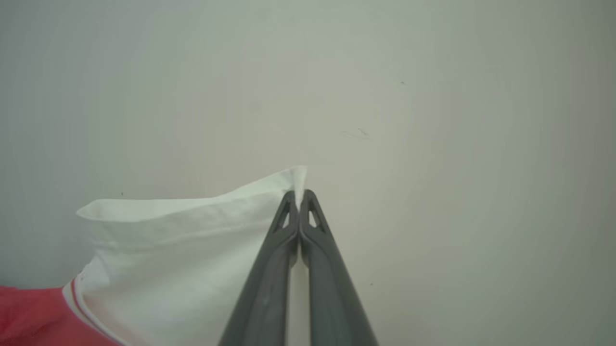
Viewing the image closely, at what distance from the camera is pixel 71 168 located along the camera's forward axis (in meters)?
0.467

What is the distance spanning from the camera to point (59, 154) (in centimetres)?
46.2

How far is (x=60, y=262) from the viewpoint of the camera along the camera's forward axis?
20.52 inches

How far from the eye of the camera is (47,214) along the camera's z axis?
1.640 feet

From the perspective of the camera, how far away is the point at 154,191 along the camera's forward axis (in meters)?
0.441

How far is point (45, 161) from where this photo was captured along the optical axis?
1.549 ft
